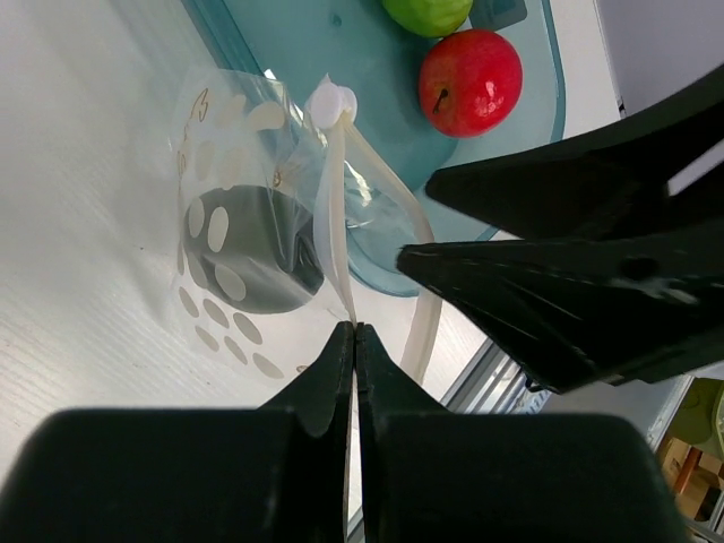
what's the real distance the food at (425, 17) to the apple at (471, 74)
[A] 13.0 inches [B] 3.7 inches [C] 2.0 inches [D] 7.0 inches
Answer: [C] 2.0 inches
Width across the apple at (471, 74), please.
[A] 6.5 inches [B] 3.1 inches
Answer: [B] 3.1 inches
